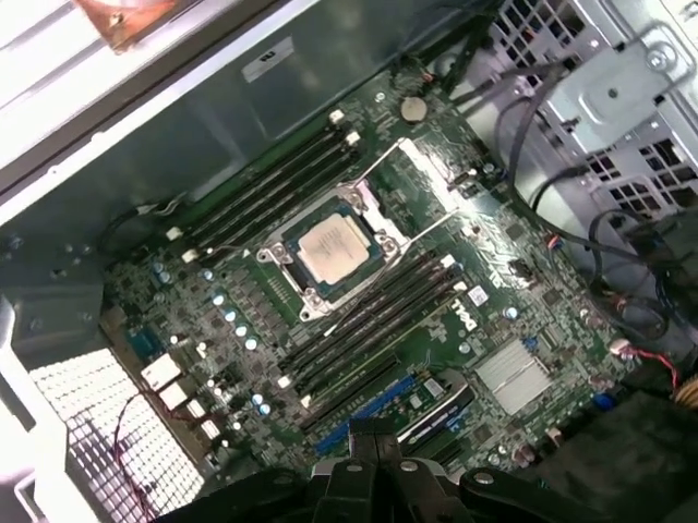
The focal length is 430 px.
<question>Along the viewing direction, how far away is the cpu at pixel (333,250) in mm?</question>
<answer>Roughly 323mm</answer>
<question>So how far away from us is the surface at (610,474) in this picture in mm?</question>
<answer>Roughly 258mm</answer>
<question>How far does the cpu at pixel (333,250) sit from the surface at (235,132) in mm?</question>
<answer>Roughly 107mm</answer>
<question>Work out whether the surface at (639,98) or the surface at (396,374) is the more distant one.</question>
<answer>The surface at (396,374)</answer>
